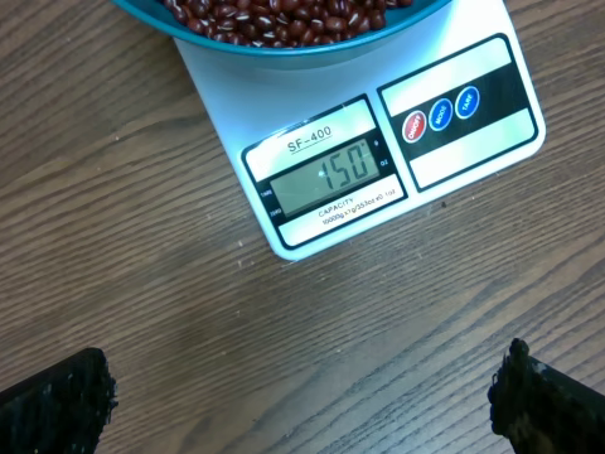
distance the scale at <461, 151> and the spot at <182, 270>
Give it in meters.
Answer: Around 0.161 meters, point to point.
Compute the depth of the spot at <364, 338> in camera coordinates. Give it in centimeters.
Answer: 22.6 centimeters.
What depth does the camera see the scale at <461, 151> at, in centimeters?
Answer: I'd estimate 20.5 centimeters.
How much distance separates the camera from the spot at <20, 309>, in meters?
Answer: Somewhere near 0.229 meters.
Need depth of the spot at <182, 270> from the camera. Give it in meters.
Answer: It's 0.227 meters away.
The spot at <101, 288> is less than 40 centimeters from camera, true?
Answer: Yes.
